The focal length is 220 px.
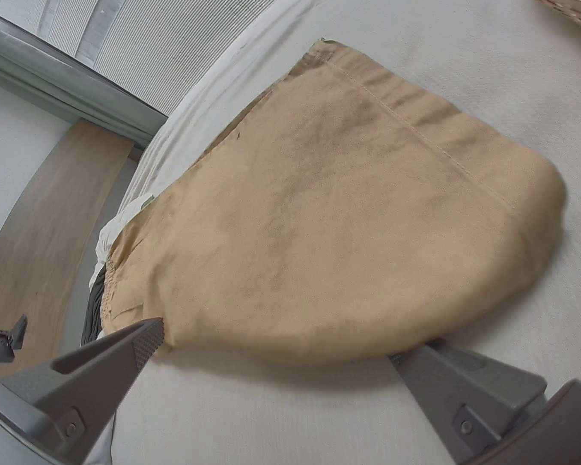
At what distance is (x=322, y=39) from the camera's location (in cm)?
19.5

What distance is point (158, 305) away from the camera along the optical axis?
0.428 ft

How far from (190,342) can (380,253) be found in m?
0.109

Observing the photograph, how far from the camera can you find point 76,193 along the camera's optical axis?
75.5 cm

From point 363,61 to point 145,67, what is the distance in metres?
1.316

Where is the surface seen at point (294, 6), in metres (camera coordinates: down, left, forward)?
(-0.494, -0.023, 0.345)

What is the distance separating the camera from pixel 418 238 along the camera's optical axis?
7.1cm

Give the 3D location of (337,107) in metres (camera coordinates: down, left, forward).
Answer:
(-0.074, -0.029, 0.120)

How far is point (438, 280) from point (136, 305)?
0.781 feet

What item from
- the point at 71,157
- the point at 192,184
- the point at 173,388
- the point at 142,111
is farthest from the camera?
the point at 142,111

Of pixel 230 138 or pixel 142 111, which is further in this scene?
pixel 142 111

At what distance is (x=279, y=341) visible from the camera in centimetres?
8.1

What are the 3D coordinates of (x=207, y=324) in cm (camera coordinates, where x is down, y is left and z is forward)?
(4.5, 3.9, 9.9)

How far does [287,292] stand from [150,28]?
134.1 centimetres

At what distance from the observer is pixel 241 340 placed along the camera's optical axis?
9.0 centimetres

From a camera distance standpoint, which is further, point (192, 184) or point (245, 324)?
point (192, 184)

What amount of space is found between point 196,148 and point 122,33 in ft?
3.652

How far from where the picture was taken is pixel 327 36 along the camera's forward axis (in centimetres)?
19.6

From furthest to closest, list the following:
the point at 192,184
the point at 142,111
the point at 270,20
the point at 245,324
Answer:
the point at 142,111 → the point at 270,20 → the point at 192,184 → the point at 245,324

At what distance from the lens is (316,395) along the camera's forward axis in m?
0.092

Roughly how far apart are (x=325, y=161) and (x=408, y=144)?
4.1 centimetres

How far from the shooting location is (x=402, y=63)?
11.6 centimetres

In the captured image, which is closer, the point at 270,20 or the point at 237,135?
the point at 237,135
